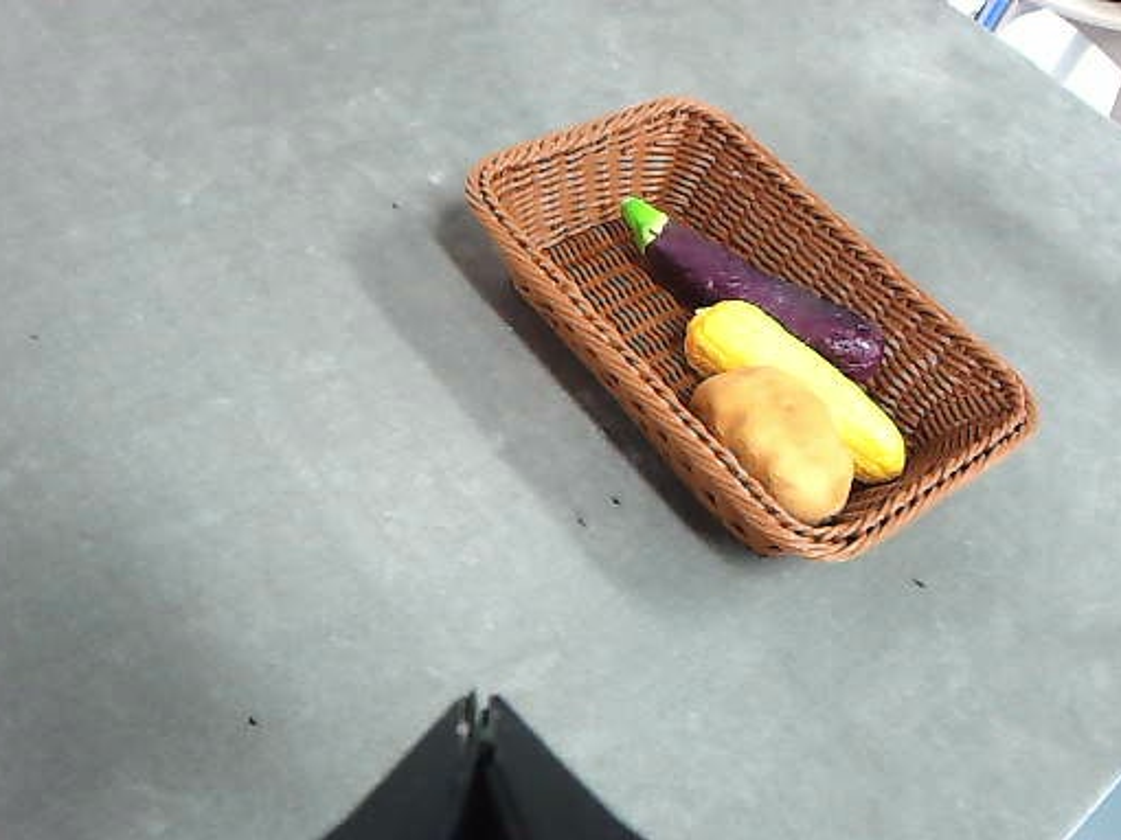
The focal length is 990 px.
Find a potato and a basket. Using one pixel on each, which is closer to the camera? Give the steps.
Potato: at (766, 417), depth ≈ 48.1 cm
Basket: at (547, 196), depth ≈ 58.6 cm
Depths: 48.1 < 58.6
Answer: potato
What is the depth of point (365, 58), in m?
0.691
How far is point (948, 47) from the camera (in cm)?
83.5
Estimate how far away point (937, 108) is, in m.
0.780
